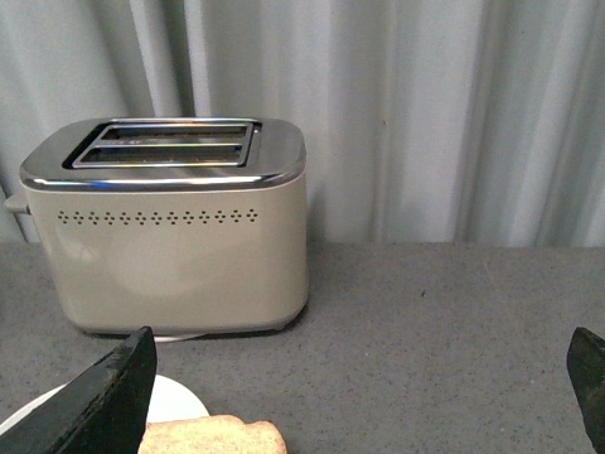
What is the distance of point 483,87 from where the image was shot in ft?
1.91

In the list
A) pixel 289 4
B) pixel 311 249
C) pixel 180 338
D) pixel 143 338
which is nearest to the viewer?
pixel 143 338

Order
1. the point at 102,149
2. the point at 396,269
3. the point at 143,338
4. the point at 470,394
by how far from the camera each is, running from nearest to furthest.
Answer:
the point at 143,338, the point at 470,394, the point at 102,149, the point at 396,269

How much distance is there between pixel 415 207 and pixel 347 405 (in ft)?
1.04

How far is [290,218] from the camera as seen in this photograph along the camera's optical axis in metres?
0.45

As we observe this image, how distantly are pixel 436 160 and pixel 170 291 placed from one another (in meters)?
0.35

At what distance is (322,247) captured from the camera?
654mm

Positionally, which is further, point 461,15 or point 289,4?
point 289,4

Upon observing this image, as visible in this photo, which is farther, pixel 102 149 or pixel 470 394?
pixel 102 149

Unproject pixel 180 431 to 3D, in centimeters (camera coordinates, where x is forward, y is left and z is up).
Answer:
(38.1, 9.2, -15.6)

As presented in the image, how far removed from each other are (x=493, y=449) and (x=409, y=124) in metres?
0.38

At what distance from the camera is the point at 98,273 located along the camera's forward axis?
45.8 centimetres

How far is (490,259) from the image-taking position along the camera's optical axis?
627 mm

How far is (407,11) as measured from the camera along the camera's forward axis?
56.3 centimetres

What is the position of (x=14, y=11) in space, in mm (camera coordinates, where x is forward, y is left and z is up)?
(522, 299, 223)

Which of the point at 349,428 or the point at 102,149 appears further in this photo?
the point at 102,149

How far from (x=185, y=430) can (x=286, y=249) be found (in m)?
0.17

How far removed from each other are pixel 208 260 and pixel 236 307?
0.06m

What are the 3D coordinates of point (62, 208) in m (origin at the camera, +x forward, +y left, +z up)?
(0.421, 0.200, 0.015)

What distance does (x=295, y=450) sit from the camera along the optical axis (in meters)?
0.40

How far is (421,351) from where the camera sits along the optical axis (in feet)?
1.60

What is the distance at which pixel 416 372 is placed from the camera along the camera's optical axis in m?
0.46

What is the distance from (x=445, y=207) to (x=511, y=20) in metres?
0.23
